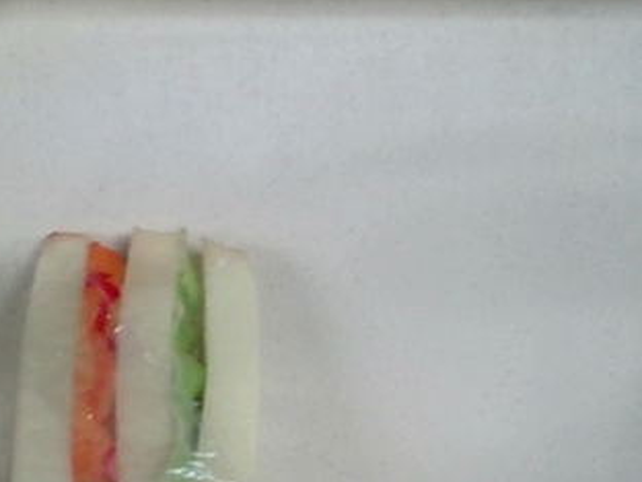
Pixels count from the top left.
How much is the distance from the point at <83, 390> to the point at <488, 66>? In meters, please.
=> 0.132 meters
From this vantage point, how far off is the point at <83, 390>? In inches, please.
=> 5.5 inches
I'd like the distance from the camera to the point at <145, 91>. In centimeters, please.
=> 19.4 centimeters
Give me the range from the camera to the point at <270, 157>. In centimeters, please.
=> 20.2 centimeters
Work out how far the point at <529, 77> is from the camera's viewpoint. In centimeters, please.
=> 21.6 centimeters
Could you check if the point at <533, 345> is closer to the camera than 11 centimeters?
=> no
